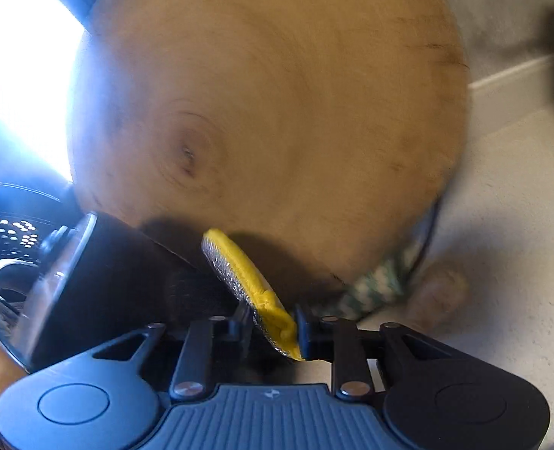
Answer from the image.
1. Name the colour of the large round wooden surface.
The large round wooden surface is brown.
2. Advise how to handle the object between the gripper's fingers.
Grip it gently but firmly.
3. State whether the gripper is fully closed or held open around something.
Held partly open around an object.
4. camera to the round wood board at 269,126 distance pls
Around 161 millimeters
